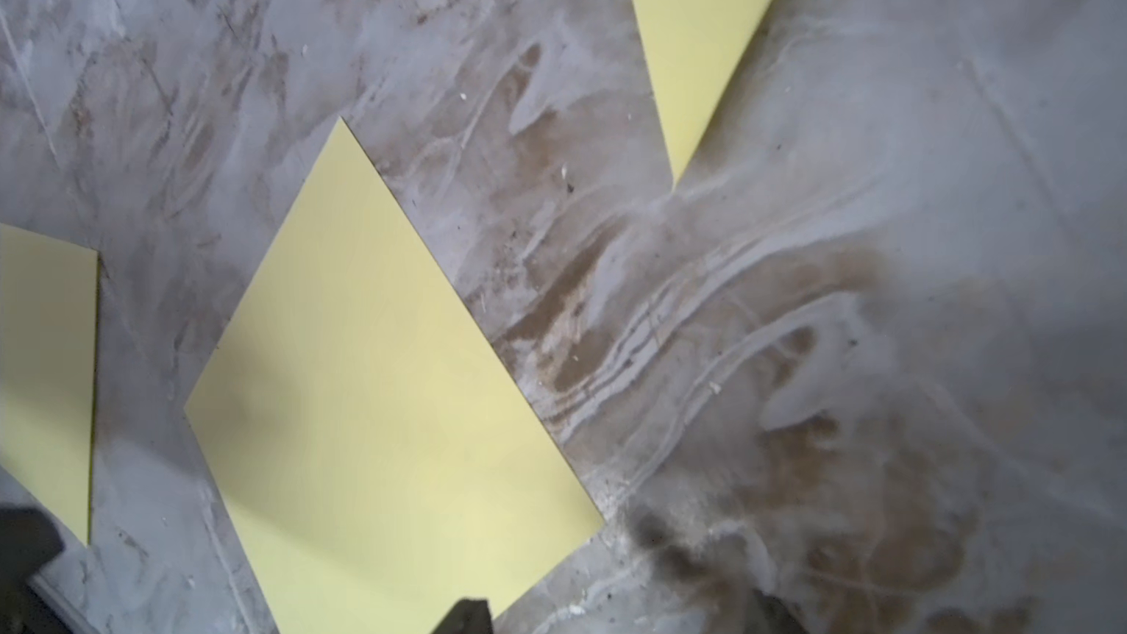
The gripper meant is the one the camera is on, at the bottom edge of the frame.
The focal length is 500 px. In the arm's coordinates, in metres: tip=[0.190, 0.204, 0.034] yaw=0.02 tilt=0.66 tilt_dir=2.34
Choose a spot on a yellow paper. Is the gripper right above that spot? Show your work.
Yellow paper: at (401, 488)
Where the gripper would land: (667, 574)
Offset right in the picture ≈ -0.088 m
Offset up in the picture ≈ 0.008 m
Picture right, in the arm's axes = (cos(yaw), sin(yaw)) = (cos(0.02), sin(0.02)) = (1.000, 0.020)
Picture up, in the arm's axes = (-sin(yaw), cos(yaw)) = (-0.020, 1.000)
Move = offset right * picture right + offset up * picture up = -0.088 * (1.000, 0.020) + 0.008 * (-0.020, 1.000) = (-0.088, 0.006) m
Target = tip + move = (0.190, 0.204) + (-0.088, 0.006) = (0.102, 0.210) m
Distance to move = sqrt((-0.088)^2 + 0.006^2) = 0.088 m
Lined up (within 0.02 m)? 0.088 >= 0.02, so no
